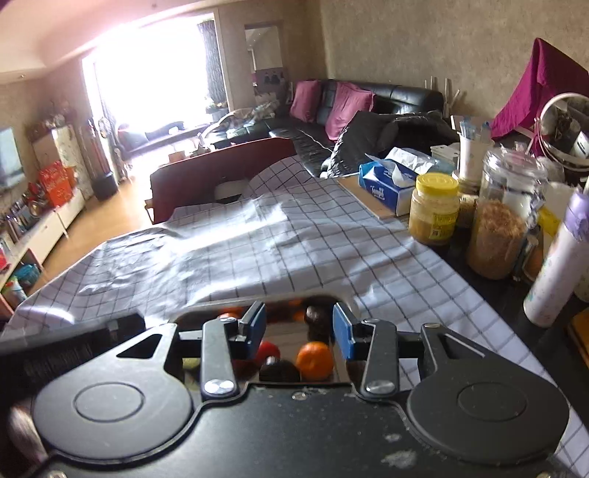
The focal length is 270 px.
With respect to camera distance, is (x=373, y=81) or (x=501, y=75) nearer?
(x=501, y=75)

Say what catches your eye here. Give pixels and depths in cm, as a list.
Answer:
- tissue box (390, 185): 52.2 cm
- dark fruit (278, 370): 26.7 cm
- dark sofa (410, 99): 152.5 cm

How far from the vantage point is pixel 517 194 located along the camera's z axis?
273mm

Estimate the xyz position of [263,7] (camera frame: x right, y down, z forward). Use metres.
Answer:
(-0.539, -3.274, 2.765)

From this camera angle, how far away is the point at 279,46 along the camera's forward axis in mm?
3316

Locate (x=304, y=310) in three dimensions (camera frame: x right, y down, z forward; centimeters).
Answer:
(0.3, 8.8, 34.8)

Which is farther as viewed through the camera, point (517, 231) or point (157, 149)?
point (157, 149)

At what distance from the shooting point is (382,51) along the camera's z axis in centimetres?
186.1

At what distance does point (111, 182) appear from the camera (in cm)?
312.7

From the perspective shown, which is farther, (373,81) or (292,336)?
(373,81)

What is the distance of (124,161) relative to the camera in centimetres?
354.0

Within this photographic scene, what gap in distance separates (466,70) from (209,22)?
3.582m

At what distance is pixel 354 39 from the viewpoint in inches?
85.27

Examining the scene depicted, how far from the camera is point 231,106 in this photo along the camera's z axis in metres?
3.489

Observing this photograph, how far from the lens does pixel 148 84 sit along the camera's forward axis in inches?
127.23

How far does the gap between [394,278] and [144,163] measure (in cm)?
430.6

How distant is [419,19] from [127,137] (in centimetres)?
417.4

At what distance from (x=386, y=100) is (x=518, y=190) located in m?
1.771
